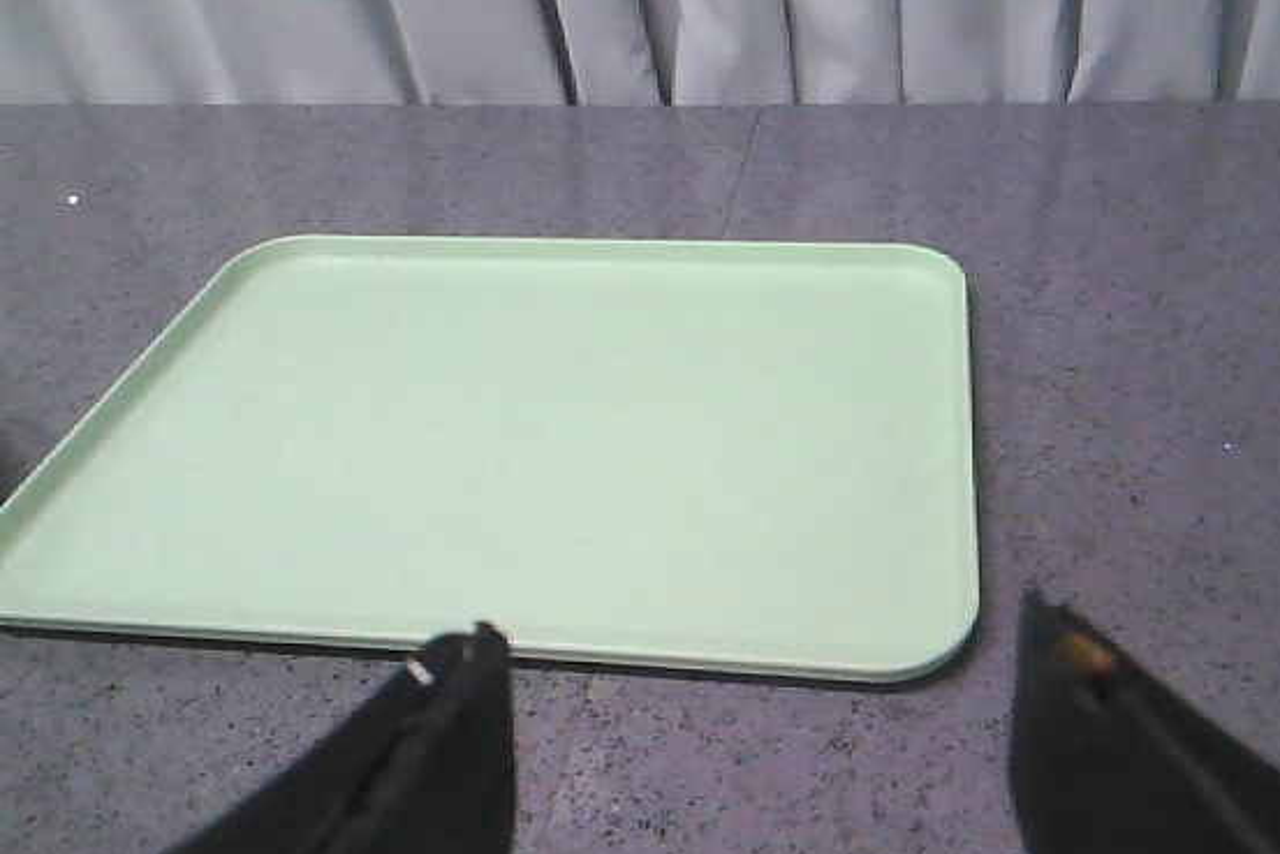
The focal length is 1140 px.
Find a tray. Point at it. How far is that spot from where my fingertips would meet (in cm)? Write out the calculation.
Where the fingertips would meet: pixel (762, 707), depth ≈ 11.7 cm
Tray: pixel (665, 454), depth ≈ 45.6 cm
Ahead = object depth - fingertip depth = 45.6 - 11.7 = 33.9 cm
Right of the fingertips ≈ -3.0 cm
Down from the fingertips ≈ -0.8 cm
Distance = sqrt(ahead^2 + right^2 + down^2) = sqrt(33.9^2 + (-3.0)^2 + (-0.8)^2) = 34.0 cm
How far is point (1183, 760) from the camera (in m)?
0.083
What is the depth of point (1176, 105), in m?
0.698
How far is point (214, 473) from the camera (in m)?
0.471
